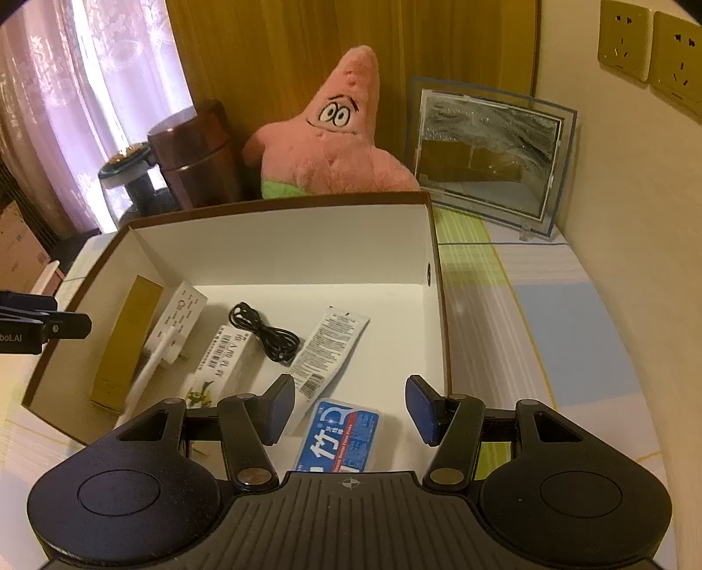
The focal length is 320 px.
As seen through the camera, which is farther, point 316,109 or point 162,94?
point 162,94

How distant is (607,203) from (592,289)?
10.7cm

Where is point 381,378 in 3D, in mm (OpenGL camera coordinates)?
(27, -66, -291)

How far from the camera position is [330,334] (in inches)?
12.42

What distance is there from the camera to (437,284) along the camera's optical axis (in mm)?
210

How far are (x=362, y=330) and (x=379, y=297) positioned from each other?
1.77 inches

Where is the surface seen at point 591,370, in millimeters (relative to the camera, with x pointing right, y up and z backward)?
(241, -66, -261)

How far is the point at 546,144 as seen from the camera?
0.313 metres

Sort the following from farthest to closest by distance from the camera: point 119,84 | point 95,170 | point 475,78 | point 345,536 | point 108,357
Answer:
point 95,170, point 119,84, point 475,78, point 108,357, point 345,536

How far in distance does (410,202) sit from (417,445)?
205 millimetres

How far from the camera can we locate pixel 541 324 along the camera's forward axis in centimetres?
30.4

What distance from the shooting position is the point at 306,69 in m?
0.350

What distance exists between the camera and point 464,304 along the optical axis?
0.333 metres

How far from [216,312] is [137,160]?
246mm

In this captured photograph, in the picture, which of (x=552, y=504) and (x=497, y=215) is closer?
(x=552, y=504)

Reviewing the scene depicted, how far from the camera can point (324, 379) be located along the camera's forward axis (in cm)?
27.9

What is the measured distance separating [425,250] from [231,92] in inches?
13.56

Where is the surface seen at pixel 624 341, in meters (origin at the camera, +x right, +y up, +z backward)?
(0.303, -0.040, -0.270)

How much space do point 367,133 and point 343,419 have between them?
0.320m

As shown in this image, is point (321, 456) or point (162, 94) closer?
point (321, 456)

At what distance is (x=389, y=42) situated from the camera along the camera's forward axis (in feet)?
1.064

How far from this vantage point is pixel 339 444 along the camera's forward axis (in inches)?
8.83

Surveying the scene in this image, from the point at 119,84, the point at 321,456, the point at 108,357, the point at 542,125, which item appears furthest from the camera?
the point at 119,84
